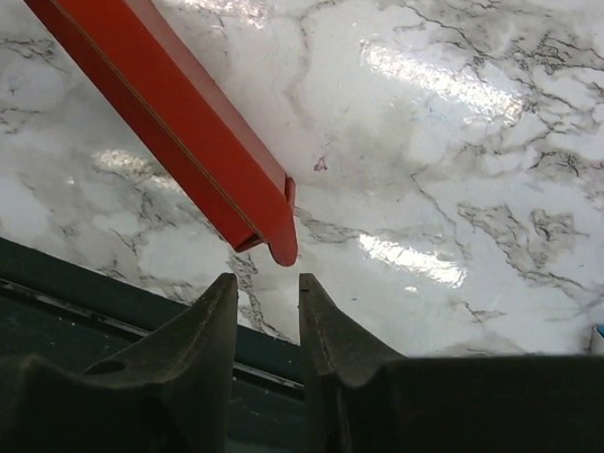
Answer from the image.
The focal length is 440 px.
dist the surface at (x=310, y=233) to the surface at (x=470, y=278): 9.7 centimeters.
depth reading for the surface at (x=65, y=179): 24.4 centimeters.
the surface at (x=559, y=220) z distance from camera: 24.9 centimeters.
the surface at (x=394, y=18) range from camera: 22.1 centimeters.
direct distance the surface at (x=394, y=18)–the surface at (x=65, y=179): 19.7 centimeters.
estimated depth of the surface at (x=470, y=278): 25.9 centimeters.
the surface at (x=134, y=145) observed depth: 23.8 centimeters.
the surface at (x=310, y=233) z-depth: 25.2 centimeters.
